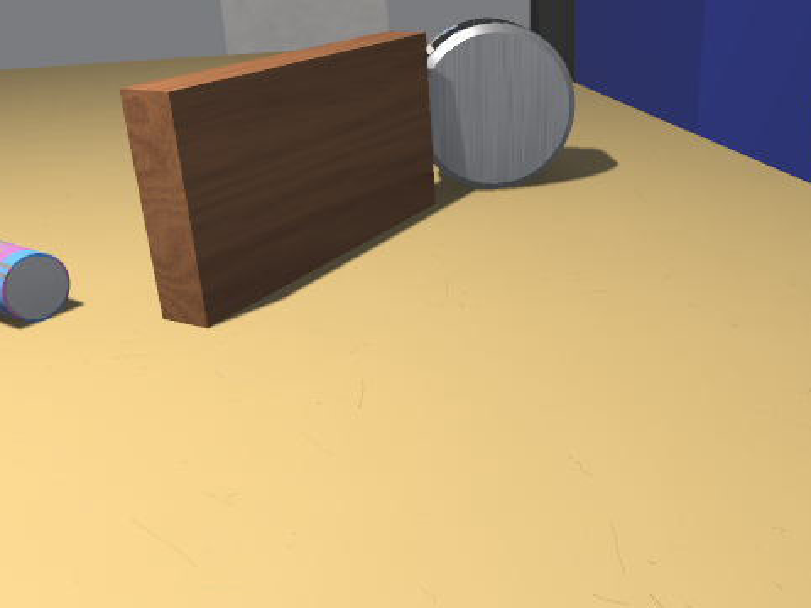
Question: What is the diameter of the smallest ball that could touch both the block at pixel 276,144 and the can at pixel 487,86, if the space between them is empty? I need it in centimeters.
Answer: approximately 1.0 centimeters

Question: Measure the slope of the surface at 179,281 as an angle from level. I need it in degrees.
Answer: approximately 90 deg

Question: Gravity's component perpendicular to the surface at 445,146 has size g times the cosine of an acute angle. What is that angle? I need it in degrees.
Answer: approximately 90 deg

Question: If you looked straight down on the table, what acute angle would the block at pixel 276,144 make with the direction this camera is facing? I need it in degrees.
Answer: approximately 33 deg

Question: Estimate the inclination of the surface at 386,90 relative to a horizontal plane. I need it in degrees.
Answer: approximately 90 deg

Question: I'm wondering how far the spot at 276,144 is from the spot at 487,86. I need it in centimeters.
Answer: approximately 14.6 centimeters

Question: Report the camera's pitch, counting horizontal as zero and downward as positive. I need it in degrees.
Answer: approximately 23 deg

